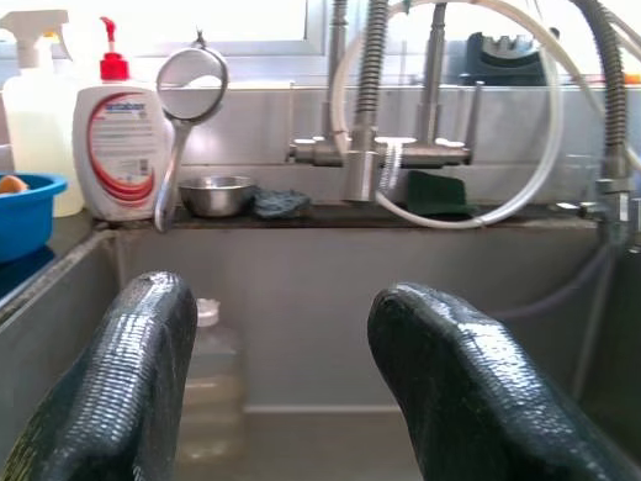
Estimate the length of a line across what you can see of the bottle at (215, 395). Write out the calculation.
Actual span ≈ 13.7 cm
Edges: (207, 461), (225, 326)
Apparent span = √((225 − 207)² + (461 − 326)²) = 136 px
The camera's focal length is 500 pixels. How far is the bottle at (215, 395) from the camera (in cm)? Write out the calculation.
Distance from the camera = focal length × actual span ÷ apparent span = 500 × 13.7 ÷ 136 = 50.4 cm
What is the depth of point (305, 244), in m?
0.494
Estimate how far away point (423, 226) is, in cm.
48.2
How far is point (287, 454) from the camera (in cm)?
50.2
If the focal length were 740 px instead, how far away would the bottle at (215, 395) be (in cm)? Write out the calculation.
Distance from the camera = focal length × actual span ÷ apparent span = 740 × 13.7 ÷ 136 = 74.5 cm
